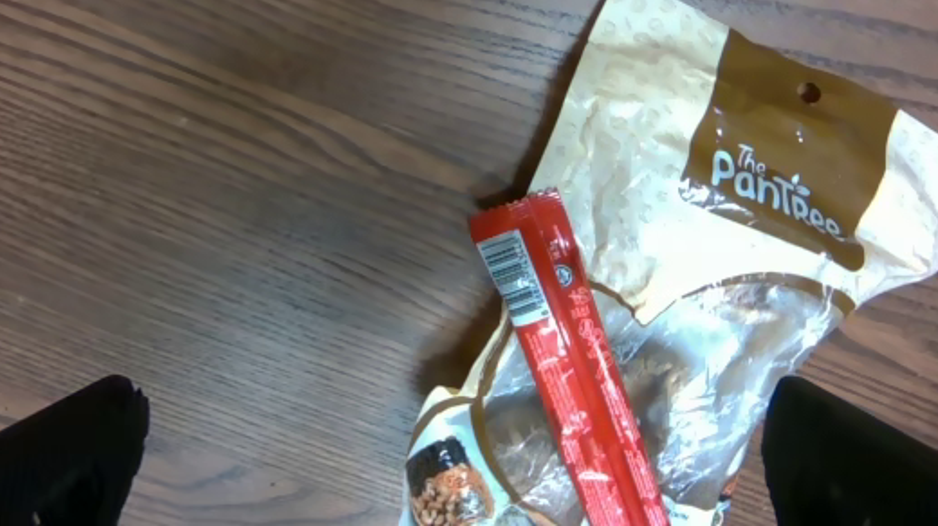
Operator: If the brown header at (789, 145) is the target, is a rightward correction in the camera view the wrong move?
Robot: No.
Operator: Suppose the beige snack pouch at (763, 193) is to be moved into the red stick pack at (524, 236)'s column of the photo. Is the needed shift toward the left?
Robot: Yes.
Operator: Split the photo with one vertical cut so the red stick pack at (524, 236) and the brown header at (789, 145) land in different parts: is the brown header at (789, 145) in the right or left part?
Robot: Right.
Operator: Is the pixel column number of the beige snack pouch at (763, 193) lower than that of the image's centre column?
Robot: No.
